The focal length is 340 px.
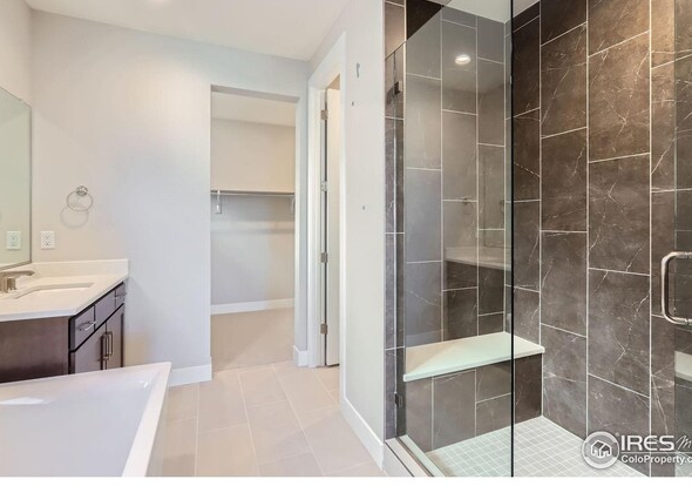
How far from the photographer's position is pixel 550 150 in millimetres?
2127

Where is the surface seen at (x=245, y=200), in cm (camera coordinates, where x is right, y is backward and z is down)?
(-146, -493, -62)

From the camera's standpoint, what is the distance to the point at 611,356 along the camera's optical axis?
1830 mm

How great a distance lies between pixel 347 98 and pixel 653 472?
8.57 feet

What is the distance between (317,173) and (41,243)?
2.00 meters

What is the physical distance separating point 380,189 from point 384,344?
82 cm

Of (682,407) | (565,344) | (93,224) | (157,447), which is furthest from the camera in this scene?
(93,224)

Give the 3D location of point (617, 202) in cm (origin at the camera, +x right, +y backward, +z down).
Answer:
(146, -180, -22)

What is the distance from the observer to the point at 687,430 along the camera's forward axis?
140 cm

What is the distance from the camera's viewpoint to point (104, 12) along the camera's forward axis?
2293mm

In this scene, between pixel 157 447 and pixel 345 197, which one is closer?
pixel 157 447

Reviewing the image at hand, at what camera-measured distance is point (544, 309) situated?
7.18ft

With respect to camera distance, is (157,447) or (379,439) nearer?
(157,447)

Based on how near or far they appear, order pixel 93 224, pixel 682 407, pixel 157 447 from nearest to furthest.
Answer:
pixel 157 447 → pixel 682 407 → pixel 93 224

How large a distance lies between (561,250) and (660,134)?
76cm

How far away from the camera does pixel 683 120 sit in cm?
134

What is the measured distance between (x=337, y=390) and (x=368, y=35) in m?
2.40

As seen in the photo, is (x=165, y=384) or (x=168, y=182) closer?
(x=165, y=384)

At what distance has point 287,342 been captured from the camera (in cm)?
364

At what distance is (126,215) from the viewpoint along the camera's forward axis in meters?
2.52

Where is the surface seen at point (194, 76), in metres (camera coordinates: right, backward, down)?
(-1.18, -2.65, -1.30)

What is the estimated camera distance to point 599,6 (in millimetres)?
1849

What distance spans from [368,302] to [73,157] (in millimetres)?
2285
